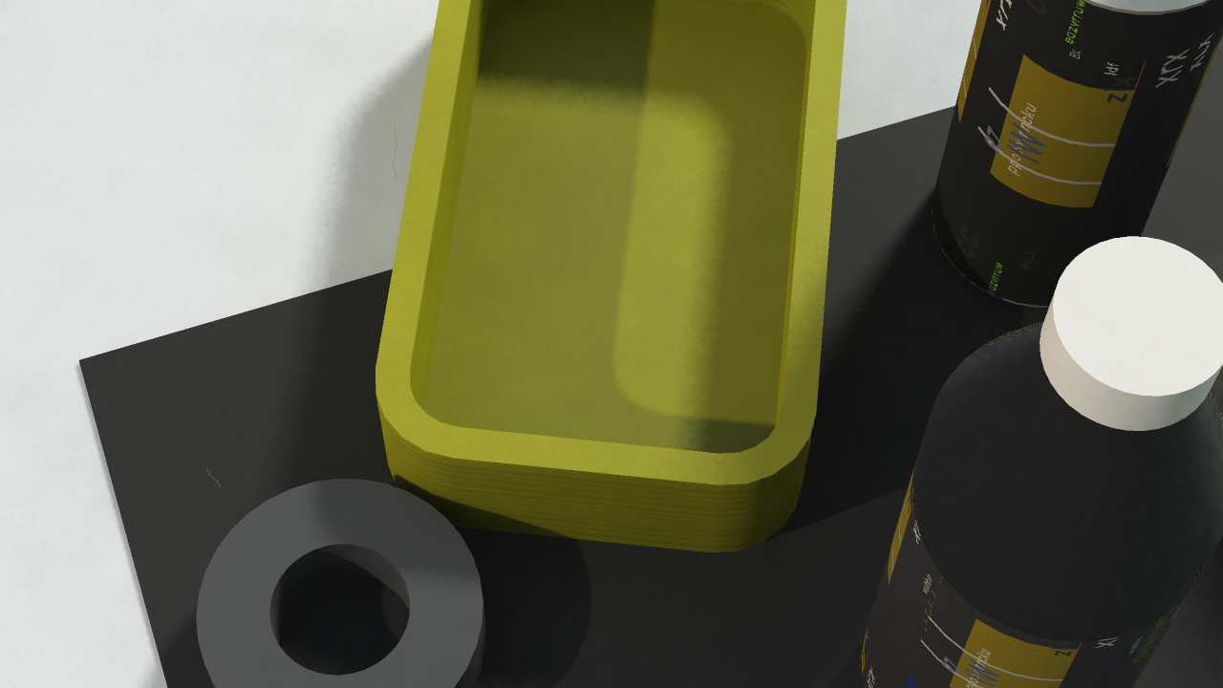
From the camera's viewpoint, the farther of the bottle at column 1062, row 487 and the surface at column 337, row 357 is the surface at column 337, row 357.
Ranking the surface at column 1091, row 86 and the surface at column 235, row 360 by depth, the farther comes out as the surface at column 235, row 360.
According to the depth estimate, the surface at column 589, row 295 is 23.6 inches from the camera.
